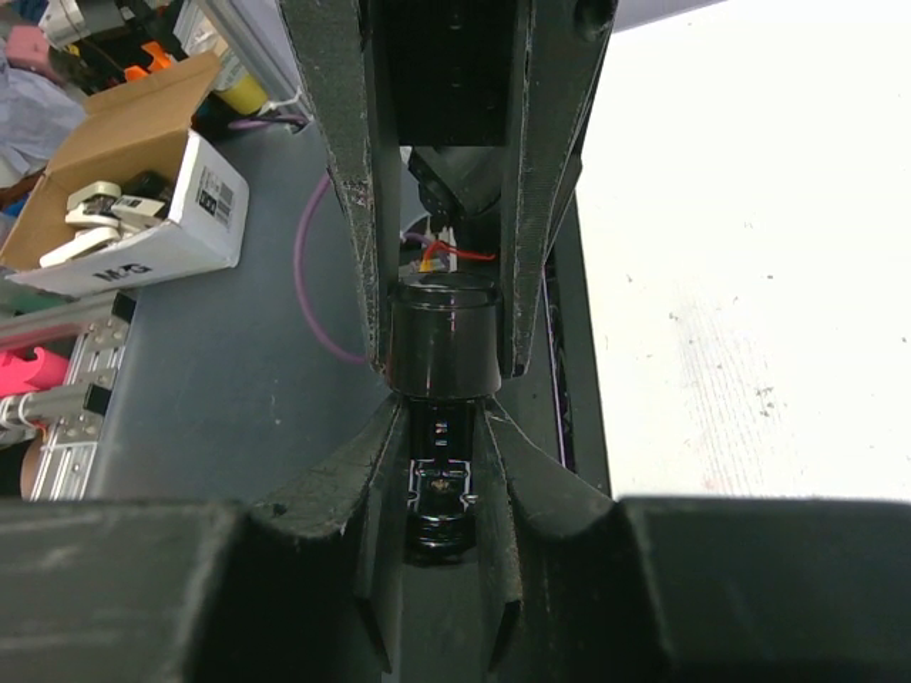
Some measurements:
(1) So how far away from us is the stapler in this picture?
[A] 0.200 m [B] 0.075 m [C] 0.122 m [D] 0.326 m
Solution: [C] 0.122 m
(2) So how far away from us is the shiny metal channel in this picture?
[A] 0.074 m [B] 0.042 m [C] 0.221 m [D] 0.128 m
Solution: [D] 0.128 m
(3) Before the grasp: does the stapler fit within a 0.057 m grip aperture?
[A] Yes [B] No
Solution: [A] Yes
